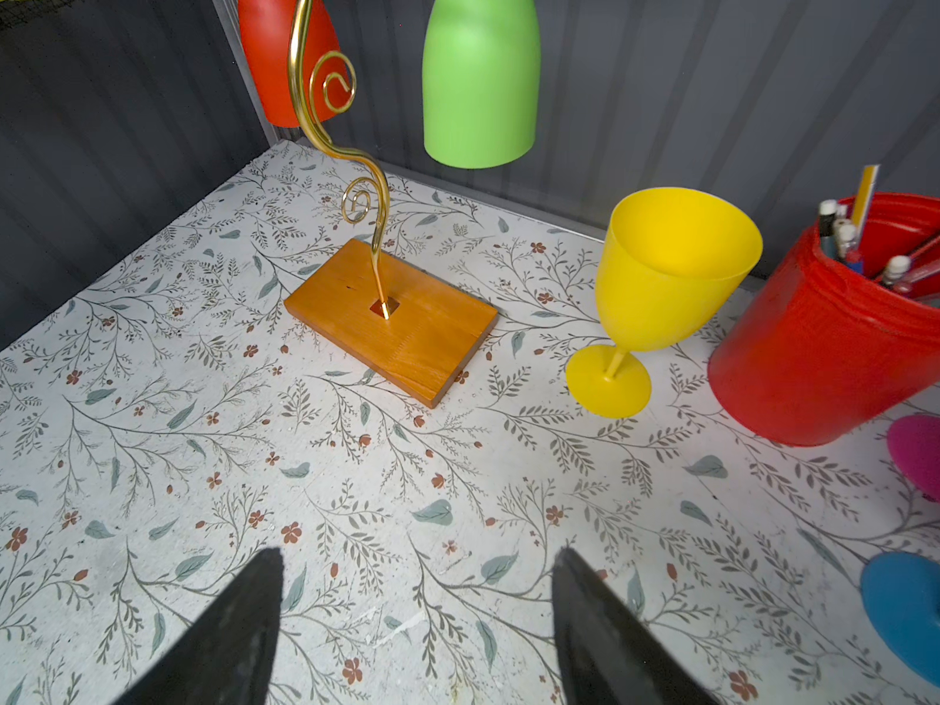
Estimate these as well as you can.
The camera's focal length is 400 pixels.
So in this frame, is the gold stem @ (x=302, y=104) off to the left or the right of the gripper? left
I need the gold stem @ (x=302, y=104) at the red pencil cup @ (x=831, y=348). Do I move it left or right in the picture? right
As seen in the frame, should the gold stem @ (x=302, y=104) be carried up or down to reach the red pencil cup @ (x=831, y=348)? down
After the gripper moves 11cm in its pointing direction, are the fingertips short of the point level with the gold stem @ (x=302, y=104)? Answer yes or no. yes
